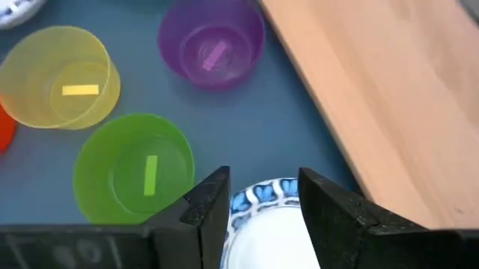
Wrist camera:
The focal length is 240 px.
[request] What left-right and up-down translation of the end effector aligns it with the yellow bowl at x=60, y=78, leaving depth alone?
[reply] 234 mm to the left, then 18 mm up.
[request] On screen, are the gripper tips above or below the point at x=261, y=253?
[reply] Above.
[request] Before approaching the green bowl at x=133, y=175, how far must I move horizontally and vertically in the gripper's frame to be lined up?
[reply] 124 mm to the left, then 74 mm down.
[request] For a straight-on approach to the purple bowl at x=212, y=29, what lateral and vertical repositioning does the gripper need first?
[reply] 47 mm to the left, then 74 mm up.
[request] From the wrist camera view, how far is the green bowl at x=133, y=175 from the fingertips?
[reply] Approx. 194 mm.
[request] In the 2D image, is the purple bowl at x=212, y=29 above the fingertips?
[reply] Yes.
